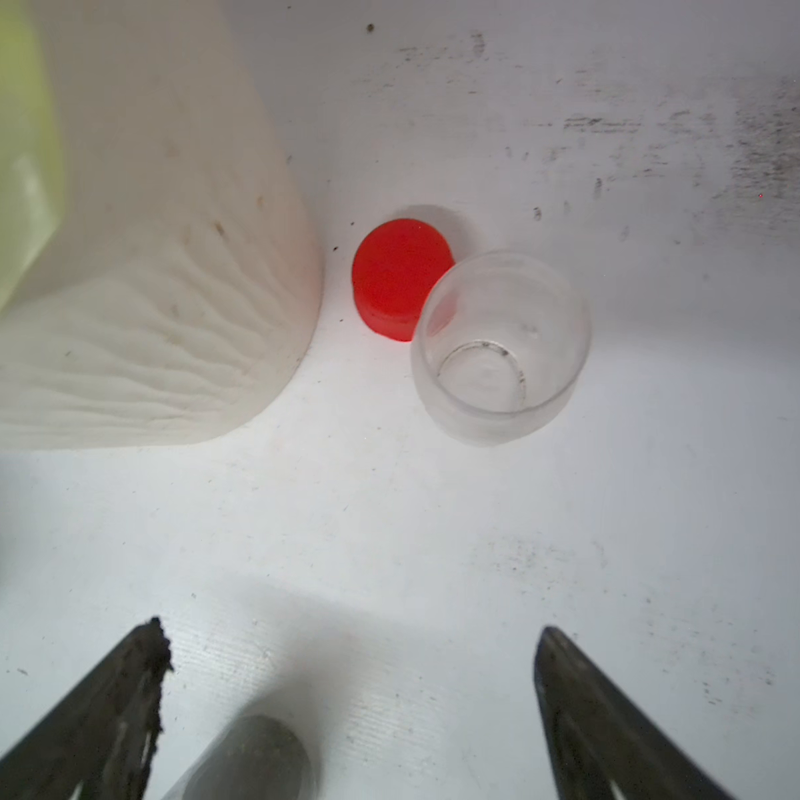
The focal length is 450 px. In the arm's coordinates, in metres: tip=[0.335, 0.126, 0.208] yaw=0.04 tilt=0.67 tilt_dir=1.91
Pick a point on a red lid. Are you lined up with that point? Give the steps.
Red lid: at (403, 257)
Going straight down, the gripper lands at: (414, 538)
Offset right in the picture ≈ -0.001 m
Offset up in the picture ≈ 0.163 m
Picture right, in the arm's axes = (cos(yaw), sin(yaw)) = (cos(0.04), sin(0.04)) = (0.999, 0.040)
Picture up, in the arm's axes = (-sin(yaw), cos(yaw)) = (-0.040, 0.999)
Move = offset right × picture right + offset up × picture up = -0.001 × (0.999, 0.040) + 0.163 × (-0.040, 0.999) = (-0.008, 0.163) m
Goal = tip + move = (0.335, 0.126) + (-0.008, 0.163) = (0.327, 0.289) m
Distance to move = √((-0.008)² + 0.163²) = 0.163 m
Lined up (within 0.02 m)? 0.163 ≥ 0.02, so no
